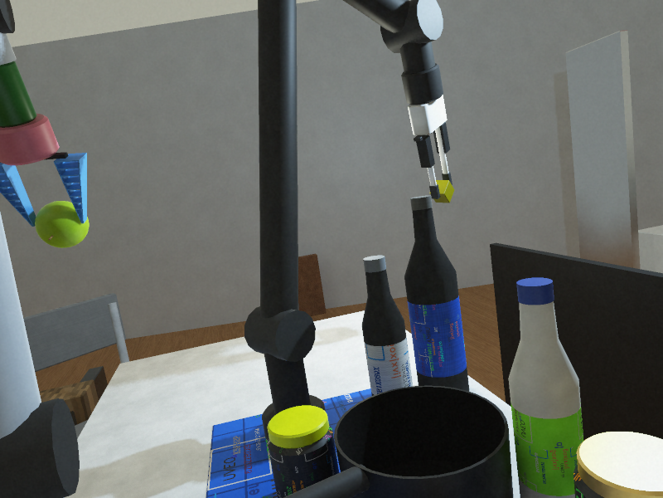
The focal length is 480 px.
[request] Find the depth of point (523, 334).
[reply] About 435 mm.
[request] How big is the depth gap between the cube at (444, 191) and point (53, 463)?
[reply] 556 mm more distance.
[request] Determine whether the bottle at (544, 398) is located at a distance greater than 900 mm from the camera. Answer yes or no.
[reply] No
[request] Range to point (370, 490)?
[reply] Estimated at 422 mm.
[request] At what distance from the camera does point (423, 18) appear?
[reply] I'd say 742 mm.
